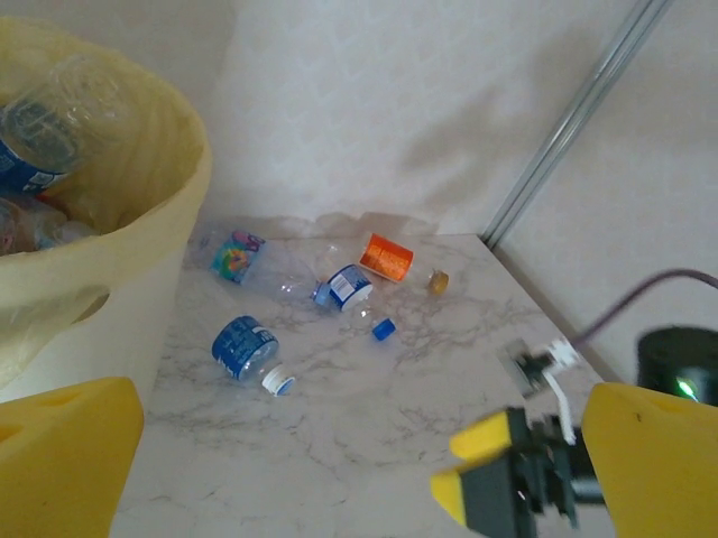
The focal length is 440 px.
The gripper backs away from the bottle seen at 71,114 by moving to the right.
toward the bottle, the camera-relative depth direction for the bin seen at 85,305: farther
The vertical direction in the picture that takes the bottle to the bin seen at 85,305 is down.
